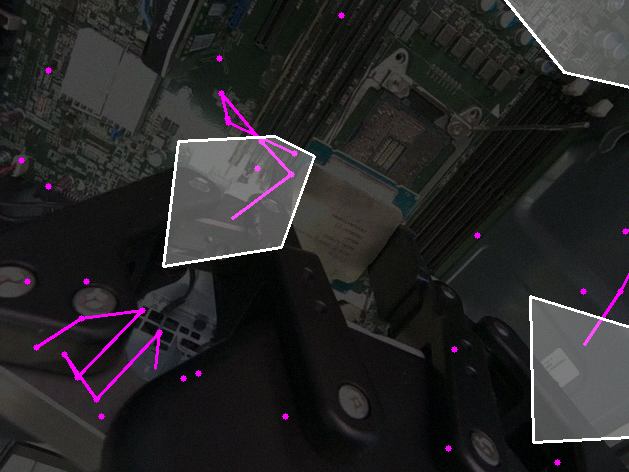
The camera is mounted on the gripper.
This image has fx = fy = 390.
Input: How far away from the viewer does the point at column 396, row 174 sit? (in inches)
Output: about 9.8in
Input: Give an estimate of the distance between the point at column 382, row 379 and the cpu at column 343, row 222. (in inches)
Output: about 2.8in
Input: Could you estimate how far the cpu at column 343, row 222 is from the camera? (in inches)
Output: about 5.6in
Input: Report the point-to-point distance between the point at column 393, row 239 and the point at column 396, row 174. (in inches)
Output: about 4.3in
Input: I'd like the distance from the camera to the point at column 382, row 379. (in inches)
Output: about 3.1in
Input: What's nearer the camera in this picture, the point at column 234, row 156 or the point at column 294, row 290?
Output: the point at column 294, row 290
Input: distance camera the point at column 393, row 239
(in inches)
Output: about 5.8in
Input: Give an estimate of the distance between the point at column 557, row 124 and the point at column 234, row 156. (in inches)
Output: about 7.8in
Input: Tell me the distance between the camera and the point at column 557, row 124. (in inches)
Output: about 9.1in
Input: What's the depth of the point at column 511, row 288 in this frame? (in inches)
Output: about 9.0in
